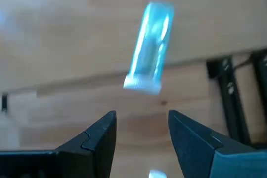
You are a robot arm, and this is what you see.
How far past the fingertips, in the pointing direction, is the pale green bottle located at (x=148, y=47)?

about 25 millimeters

